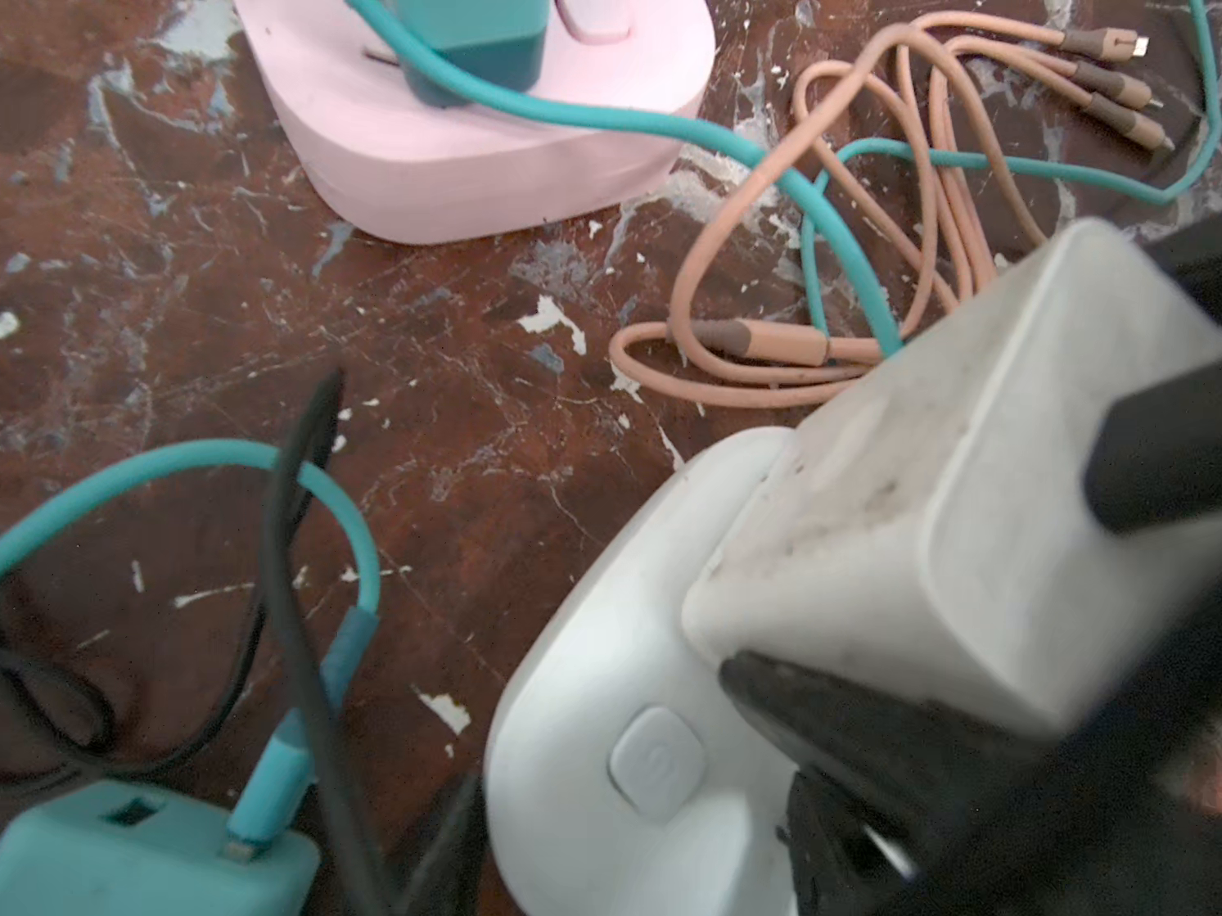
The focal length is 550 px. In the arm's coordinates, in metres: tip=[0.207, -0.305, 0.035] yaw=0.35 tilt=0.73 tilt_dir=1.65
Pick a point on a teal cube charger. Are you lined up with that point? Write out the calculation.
Teal cube charger: pixel (489, 35)
Going straight down, the gripper lands at: (632, 807)
Gap right in the image ≈ -0.030 m
Gap up in the image ≈ 0.121 m
Image right, in the arm's axes = (cos(yaw), sin(yaw)) = (cos(0.35), sin(0.35)) = (0.939, 0.343)
Image up, in the arm's axes = (-sin(yaw), cos(yaw)) = (-0.343, 0.939)
Move = gap right * image right + gap up * image up = -0.030 * (0.939, 0.343) + 0.121 * (-0.343, 0.939) = (-0.070, 0.103) m
Target = tip + move = (0.207, -0.305) + (-0.070, 0.103) = (0.137, -0.202) m
Distance to move = sqrt((-0.070)^2 + 0.103^2) = 0.125 m
Lined up (within 0.02 m)? 0.125 >= 0.02, so no
